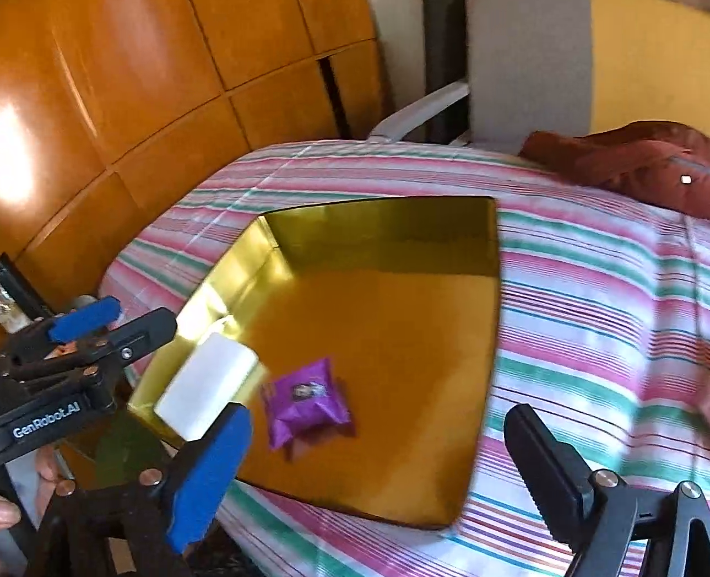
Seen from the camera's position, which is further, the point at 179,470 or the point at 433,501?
the point at 433,501

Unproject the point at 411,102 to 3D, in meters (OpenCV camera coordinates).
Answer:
(0.229, -0.807, 1.296)

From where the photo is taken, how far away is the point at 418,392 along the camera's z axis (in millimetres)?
230

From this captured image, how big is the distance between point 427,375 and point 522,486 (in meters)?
0.11

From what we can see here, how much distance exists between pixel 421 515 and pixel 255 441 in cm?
13.6

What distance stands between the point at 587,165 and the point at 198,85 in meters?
0.91

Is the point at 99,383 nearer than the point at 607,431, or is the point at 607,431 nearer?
the point at 99,383

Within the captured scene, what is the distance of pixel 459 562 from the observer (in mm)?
136

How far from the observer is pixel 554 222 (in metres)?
0.31

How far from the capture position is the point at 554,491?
0.07 metres

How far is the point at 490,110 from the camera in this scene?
2.761ft

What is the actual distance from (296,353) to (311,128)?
1006 mm

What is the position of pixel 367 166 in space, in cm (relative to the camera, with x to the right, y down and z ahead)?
(1.8, -19.3, 51.0)

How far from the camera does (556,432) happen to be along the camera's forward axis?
0.17 m

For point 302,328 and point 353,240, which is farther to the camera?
point 353,240

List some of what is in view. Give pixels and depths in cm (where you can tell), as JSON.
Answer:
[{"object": "flat white block", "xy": [209, 384], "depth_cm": 25.1}, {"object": "striped bedspread", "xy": [599, 322], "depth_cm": 21.6}, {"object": "gold tray", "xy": [379, 232], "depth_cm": 35.7}, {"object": "purple snack packet", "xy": [304, 401], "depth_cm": 21.3}, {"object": "dark red jacket", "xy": [671, 172]}]

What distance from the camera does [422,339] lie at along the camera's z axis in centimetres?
26.1

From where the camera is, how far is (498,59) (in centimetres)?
73.3
